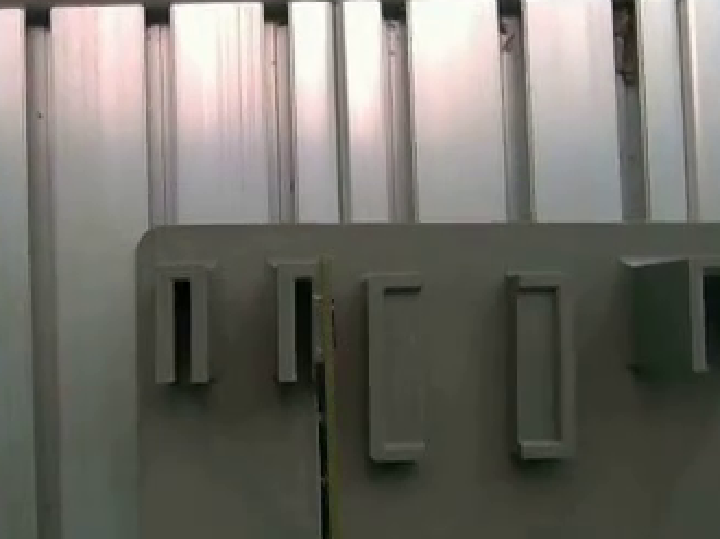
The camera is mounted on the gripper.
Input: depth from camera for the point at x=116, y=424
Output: ~0.275 m
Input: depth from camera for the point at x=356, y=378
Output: ~0.275 m
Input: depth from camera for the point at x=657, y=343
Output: ~0.274 m
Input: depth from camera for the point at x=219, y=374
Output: ~0.273 m
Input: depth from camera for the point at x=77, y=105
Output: ~0.281 m
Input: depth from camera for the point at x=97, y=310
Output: ~0.277 m
